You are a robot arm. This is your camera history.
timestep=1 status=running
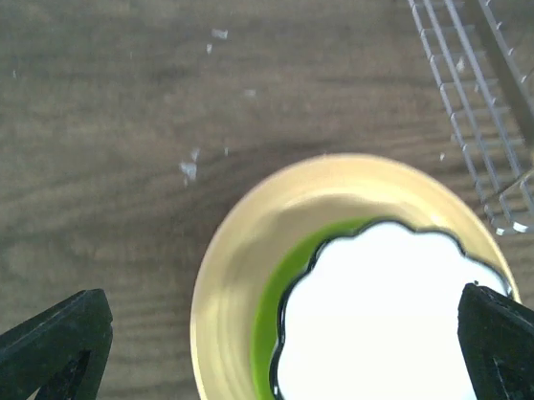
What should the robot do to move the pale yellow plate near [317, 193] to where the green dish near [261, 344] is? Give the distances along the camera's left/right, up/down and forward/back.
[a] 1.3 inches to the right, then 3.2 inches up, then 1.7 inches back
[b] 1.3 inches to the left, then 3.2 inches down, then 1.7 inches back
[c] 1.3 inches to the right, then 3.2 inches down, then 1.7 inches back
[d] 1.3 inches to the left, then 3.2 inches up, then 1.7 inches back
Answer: b
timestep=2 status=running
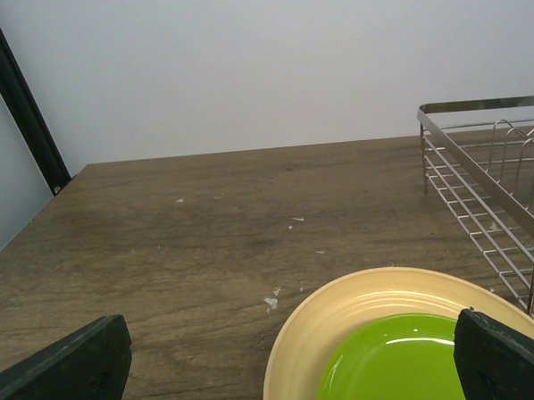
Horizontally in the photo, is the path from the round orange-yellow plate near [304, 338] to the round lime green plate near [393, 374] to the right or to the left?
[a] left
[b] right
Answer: b
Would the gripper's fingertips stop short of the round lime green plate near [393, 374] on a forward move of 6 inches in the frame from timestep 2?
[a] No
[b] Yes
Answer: a
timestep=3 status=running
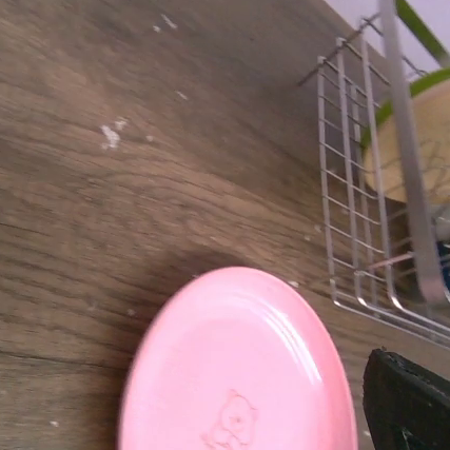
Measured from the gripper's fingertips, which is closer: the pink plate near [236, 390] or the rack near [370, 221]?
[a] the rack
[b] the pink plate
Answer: b
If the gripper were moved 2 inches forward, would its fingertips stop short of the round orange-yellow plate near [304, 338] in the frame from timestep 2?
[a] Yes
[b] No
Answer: a
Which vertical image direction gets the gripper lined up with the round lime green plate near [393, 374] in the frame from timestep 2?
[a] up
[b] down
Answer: b
